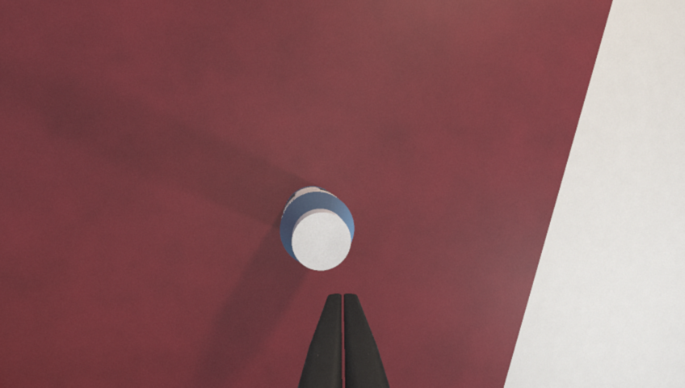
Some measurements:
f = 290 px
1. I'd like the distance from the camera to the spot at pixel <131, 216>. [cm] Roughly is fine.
22 centimetres from the camera.
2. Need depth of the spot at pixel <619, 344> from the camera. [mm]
I'd say 1337 millimetres.
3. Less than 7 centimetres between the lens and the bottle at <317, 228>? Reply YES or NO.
NO
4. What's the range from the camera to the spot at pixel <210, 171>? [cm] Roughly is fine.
It's about 22 centimetres away.
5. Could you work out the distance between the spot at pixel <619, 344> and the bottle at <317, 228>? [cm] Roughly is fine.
Estimated: 188 centimetres.
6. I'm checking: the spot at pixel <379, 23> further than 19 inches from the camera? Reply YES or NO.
NO
